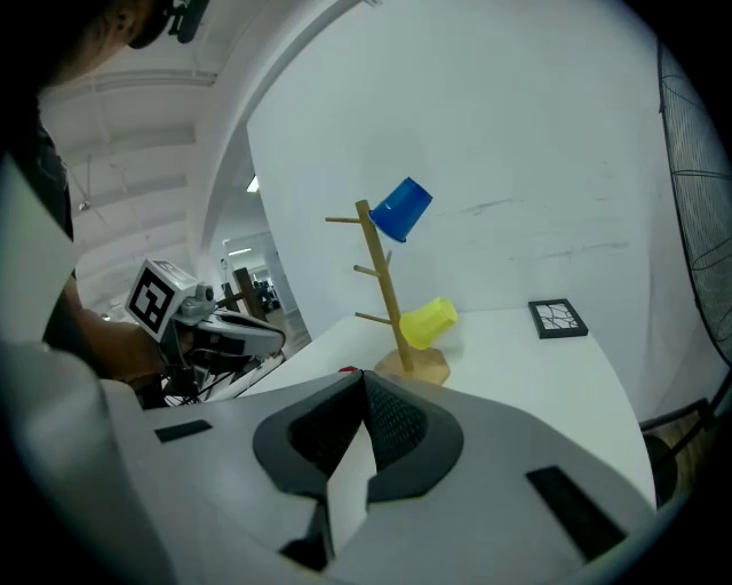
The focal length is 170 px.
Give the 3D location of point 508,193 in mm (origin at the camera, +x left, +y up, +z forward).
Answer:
(-350, 239, 320)

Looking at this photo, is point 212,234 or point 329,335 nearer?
point 329,335

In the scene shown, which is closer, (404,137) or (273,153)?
(404,137)

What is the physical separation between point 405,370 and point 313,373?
25.0 centimetres

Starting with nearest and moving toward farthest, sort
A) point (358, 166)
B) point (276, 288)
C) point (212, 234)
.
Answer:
point (358, 166) → point (212, 234) → point (276, 288)

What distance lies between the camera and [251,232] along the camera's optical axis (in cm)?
372.4

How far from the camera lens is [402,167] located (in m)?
0.440

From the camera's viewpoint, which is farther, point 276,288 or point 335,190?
point 276,288

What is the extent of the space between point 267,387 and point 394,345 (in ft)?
1.238

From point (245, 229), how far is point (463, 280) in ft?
15.744

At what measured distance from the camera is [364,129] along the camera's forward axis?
1.448 ft

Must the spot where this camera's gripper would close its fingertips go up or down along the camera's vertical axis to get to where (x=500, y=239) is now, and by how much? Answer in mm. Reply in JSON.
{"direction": "up", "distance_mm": 185}

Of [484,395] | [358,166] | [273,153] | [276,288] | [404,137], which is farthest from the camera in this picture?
[276,288]

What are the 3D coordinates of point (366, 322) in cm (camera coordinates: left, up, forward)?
(0.0, -12.5, 64.9)

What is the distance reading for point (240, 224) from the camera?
3.521 m

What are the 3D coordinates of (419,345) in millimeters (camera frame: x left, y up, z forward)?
(-91, -96, 284)

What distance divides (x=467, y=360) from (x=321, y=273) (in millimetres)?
679

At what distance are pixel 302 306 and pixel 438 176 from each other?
3.062 ft

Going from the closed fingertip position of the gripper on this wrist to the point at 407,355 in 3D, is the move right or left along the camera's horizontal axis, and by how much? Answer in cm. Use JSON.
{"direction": "right", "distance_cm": 8.9}

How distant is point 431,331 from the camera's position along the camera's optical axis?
264mm

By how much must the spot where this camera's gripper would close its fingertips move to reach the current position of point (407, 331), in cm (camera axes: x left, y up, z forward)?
(-7.8, -1.9, 18.0)

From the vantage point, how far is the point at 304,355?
1.755 feet

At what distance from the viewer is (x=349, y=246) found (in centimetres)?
65.0

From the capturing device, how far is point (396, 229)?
0.234 meters

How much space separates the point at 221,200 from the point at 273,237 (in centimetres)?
151.4

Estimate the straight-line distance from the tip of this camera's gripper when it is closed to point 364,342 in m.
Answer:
0.424

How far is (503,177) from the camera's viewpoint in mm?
311
